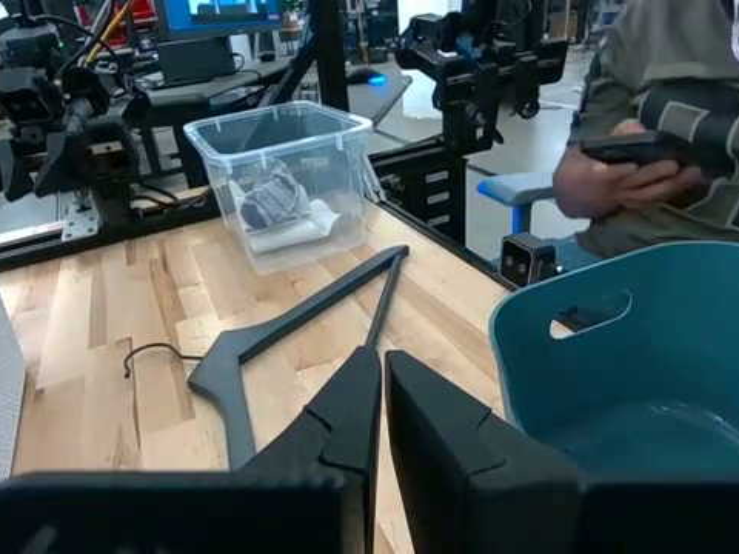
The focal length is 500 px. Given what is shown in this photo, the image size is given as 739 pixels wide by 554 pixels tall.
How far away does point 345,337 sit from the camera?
477 millimetres

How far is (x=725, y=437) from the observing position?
345mm

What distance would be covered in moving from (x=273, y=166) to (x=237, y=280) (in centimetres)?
14.6

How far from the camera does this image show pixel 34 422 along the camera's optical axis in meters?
0.406

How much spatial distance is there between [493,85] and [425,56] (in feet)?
0.373

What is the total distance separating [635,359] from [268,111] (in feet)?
1.804

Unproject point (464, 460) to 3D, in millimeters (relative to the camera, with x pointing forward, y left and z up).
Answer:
(62, -11, -23)

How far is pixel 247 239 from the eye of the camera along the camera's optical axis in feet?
1.852

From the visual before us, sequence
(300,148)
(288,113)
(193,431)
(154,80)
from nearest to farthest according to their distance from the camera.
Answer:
1. (193,431)
2. (300,148)
3. (288,113)
4. (154,80)

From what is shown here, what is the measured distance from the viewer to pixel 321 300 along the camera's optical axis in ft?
1.709

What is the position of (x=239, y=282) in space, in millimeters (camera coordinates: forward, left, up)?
(587, 157, -6)

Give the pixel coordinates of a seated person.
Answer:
[716, 108]

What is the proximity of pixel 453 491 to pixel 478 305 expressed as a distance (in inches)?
17.69

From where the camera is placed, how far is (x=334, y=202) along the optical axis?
58.8 cm

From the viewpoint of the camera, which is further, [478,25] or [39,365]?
[478,25]

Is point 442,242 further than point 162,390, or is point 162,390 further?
point 442,242

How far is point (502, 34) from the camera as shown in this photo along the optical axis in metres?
0.733

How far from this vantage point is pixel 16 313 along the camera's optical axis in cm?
56.8
